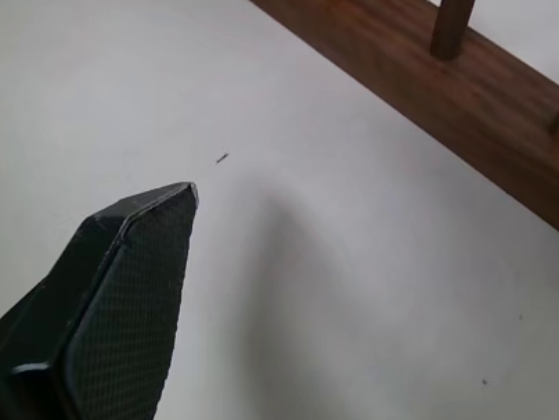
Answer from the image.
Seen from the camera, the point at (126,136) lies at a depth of 0.154 m.
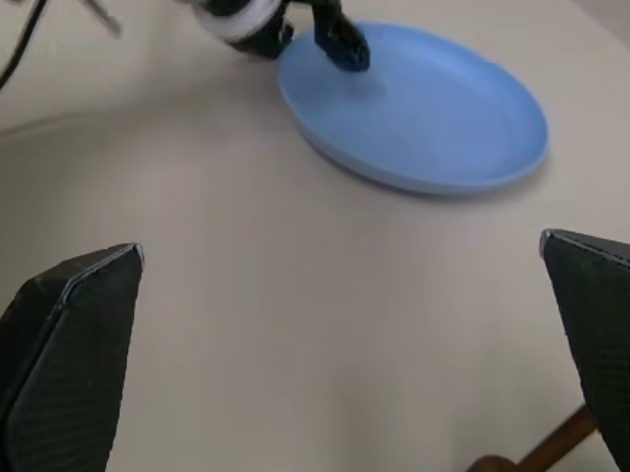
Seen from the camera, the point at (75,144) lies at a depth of 0.327 m.
